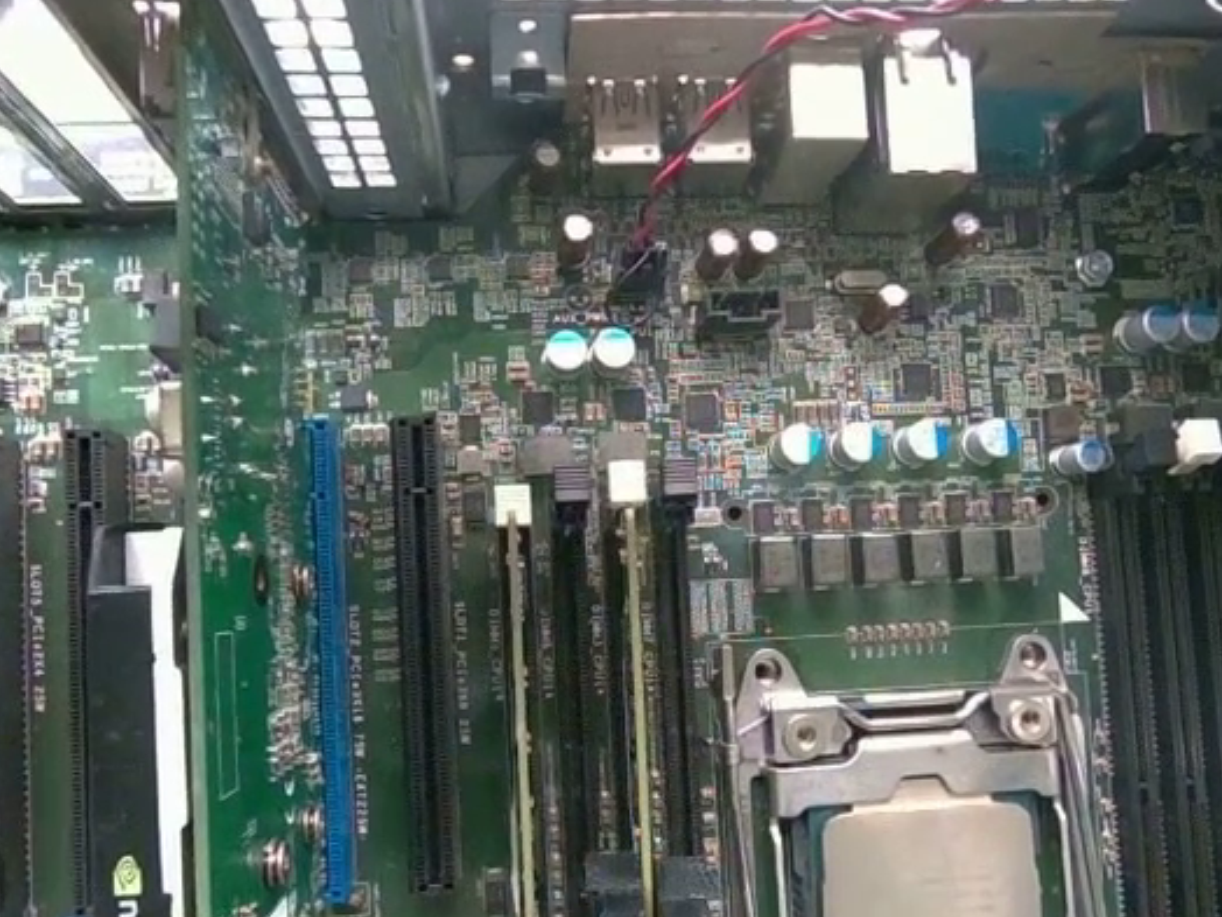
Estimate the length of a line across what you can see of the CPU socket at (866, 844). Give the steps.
Physical size ≈ 7.3 cm
Endpoints: (742, 851), (1094, 833)
Size in pixels = √((1094 - 742)² + (851 - 833)²) = 352 px
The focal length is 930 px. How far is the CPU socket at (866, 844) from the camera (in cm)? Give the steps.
Depth = focal length · physical size / size in pixels = 930 · 7.3 / 352 = 19.3 cm
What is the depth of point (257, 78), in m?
0.134
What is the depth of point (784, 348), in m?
0.191
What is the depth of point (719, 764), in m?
0.183
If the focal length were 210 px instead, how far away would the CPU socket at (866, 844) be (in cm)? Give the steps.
Depth = focal length · physical size / size in pixels = 210 · 7.3 / 352 = 4.4 cm
